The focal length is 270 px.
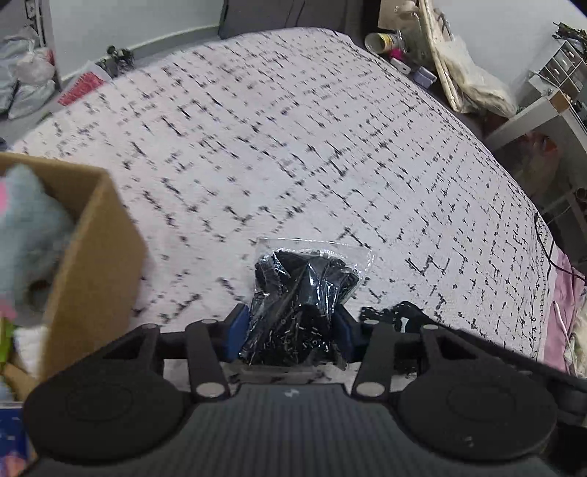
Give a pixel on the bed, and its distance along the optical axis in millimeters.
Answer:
(294, 128), 269 millimeters

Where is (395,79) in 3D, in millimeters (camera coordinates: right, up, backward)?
(191, 303, -408)

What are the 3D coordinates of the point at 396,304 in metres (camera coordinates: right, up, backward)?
(0.086, -0.048, -0.208)

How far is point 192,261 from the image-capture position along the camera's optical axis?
187mm

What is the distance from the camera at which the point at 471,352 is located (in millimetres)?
72

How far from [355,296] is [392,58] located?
691 millimetres

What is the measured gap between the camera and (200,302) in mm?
177

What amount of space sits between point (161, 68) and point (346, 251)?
0.313 metres

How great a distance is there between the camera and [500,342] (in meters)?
0.214

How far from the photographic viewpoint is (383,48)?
1.806ft

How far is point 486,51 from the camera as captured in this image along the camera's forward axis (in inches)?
21.36

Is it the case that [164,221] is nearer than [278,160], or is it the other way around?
[164,221]

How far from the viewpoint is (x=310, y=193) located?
0.777ft

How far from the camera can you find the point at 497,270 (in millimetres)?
267

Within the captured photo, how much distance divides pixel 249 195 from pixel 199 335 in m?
0.150

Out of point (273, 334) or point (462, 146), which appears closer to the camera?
point (273, 334)

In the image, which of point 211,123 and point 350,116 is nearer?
point 211,123

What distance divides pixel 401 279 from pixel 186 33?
1.499 meters
